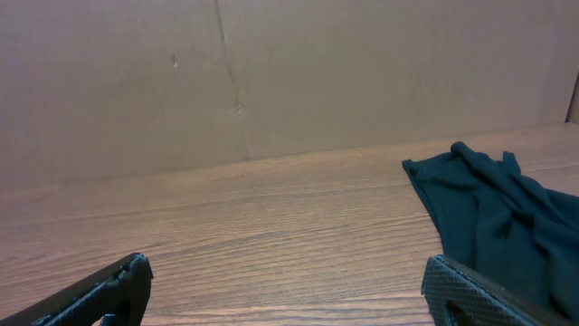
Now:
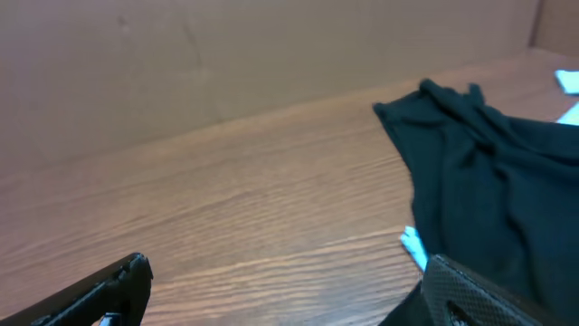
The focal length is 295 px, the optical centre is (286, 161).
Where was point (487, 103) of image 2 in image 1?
[522, 173]
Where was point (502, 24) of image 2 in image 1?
[537, 98]
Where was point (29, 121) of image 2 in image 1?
[73, 137]
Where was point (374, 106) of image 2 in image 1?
[404, 162]
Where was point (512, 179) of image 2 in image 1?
[555, 257]
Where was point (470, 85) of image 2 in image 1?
[505, 153]
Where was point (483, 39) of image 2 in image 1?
[517, 109]
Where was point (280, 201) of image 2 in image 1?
[301, 246]
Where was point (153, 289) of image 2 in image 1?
[162, 321]
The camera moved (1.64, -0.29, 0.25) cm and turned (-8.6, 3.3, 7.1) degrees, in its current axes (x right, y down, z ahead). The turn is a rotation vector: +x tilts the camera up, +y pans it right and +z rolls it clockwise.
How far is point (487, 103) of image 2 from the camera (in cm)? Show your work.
Match in image 1: (522, 173)
Lens distortion: small
Without the rotation = (522, 173) rotated by (8.6, -3.3, -7.1) degrees = (495, 102)
Parallax in x = 495 - 487 = 8 px, too small to triangulate
Depth ≈ 47.0 cm
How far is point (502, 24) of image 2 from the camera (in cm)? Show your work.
Match in image 1: (537, 98)
Lens distortion: small
Without the rotation = (537, 98) rotated by (8.6, -3.3, -7.1) degrees = (509, 24)
Parallax in x = 509 - 502 = 7 px, too small to triangulate
Depth ≈ 58.2 cm
